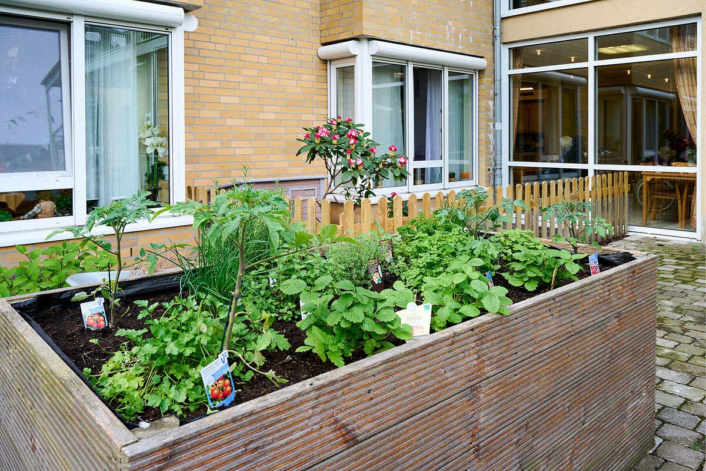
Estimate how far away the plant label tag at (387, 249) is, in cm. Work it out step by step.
Endpoints: (385, 239), (387, 262)
True size ≈ 12.9 cm
Size in the image = √((387 - 385)² + (262 - 239)²) = 23 px
Focal length ≈ 590 px
Distance = focal length · true size / size in the image = 590 · 12.9 / 23 = 330.9 cm
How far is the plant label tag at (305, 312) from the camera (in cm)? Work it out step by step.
Endpoints: (301, 300), (303, 320)
True size ≈ 7.8 cm
Size in the image = √((303 - 301)² + (320 - 300)²) = 20 px
Distance = focal length · true size / size in the image = 590 · 7.8 / 20 = 230.1 cm
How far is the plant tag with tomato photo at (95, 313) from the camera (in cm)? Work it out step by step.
Endpoints: (95, 298), (101, 329)
True size ≈ 12.2 cm
Size in the image = √((101 - 95)² + (329 - 298)²) = 32 px
Distance = focal length · true size / size in the image = 590 · 12.2 / 32 = 224.9 cm
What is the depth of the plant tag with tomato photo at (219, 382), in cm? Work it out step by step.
Endpoints: (219, 353), (228, 404)
True size ≈ 14.7 cm
Size in the image = √((228 - 219)² + (404 - 353)²) = 52 px
Distance = focal length · true size / size in the image = 590 · 14.7 / 52 = 166.8 cm
